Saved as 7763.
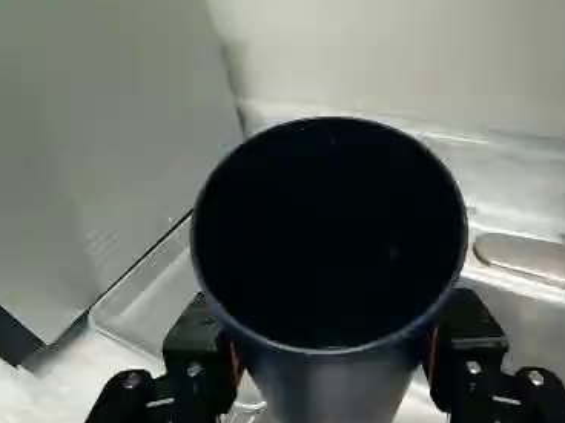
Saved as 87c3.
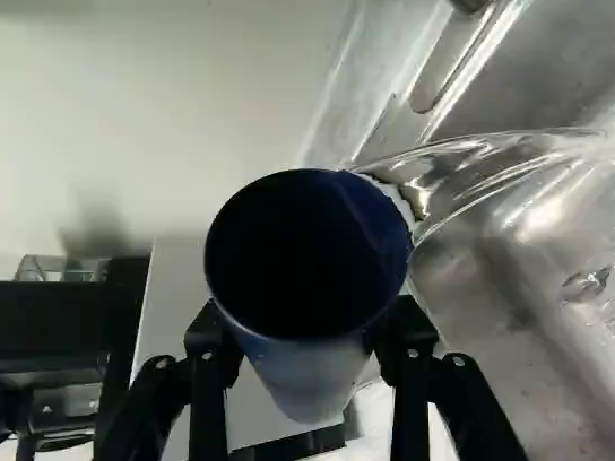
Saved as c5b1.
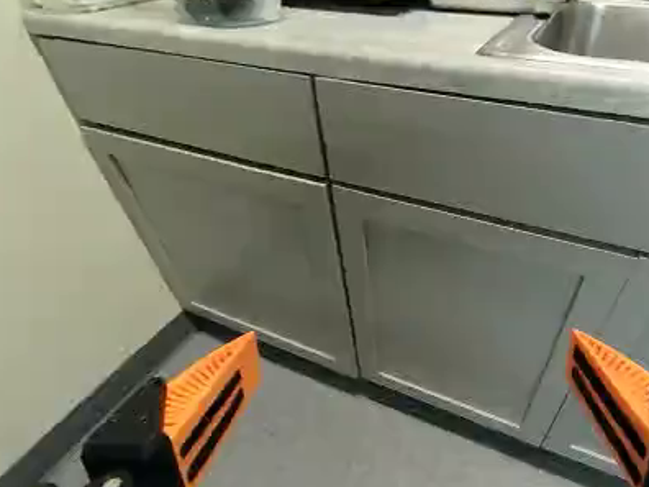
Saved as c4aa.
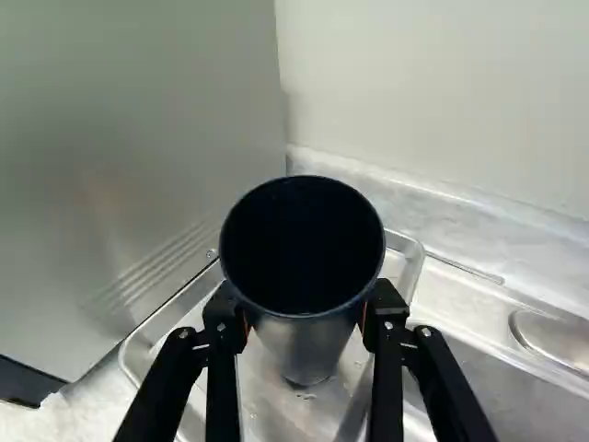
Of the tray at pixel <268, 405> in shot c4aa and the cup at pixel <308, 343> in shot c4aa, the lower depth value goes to the cup.
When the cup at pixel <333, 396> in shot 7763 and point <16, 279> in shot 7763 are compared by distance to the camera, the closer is the cup at pixel <333, 396> in shot 7763.
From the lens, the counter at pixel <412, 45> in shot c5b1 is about 19 inches away.
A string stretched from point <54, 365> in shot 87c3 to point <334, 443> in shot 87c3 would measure 16 inches.
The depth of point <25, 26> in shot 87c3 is 12 inches.
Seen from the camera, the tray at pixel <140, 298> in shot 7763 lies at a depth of 18 inches.
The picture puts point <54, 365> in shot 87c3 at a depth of 14 inches.
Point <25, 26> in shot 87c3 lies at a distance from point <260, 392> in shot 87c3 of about 21 inches.
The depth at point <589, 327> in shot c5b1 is 21 inches.
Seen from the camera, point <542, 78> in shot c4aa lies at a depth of 8 inches.
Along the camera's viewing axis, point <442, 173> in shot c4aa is 12 inches out.
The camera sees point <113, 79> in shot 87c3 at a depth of 14 inches.
